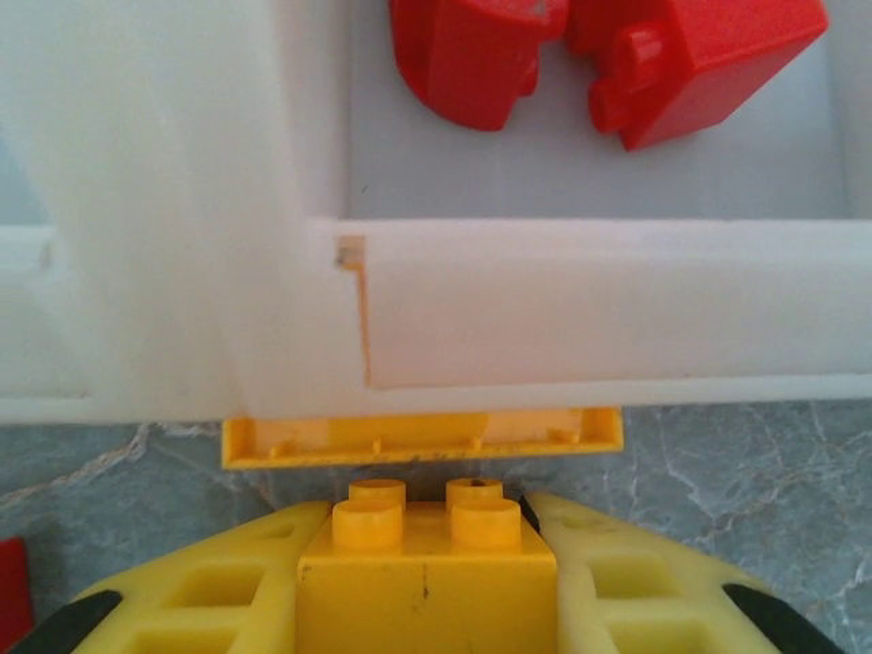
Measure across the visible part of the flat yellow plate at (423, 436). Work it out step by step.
True span: about 6.3 cm
Opposite edges: (223, 444), (622, 432)
Span in pixels = sqrt((622 - 223)^2 + (444 - 432)^2) = 399 px
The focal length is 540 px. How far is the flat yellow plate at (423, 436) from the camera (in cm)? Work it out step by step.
Depth = focal length * true span / span in pixels = 540 * 6.3 / 399 = 8.5 cm
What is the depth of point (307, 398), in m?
0.064
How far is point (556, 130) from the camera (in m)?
0.104
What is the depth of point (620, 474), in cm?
10.0
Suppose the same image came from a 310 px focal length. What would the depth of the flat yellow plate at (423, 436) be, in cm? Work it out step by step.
Depth = focal length * true span / span in pixels = 310 * 6.3 / 399 = 4.9 cm
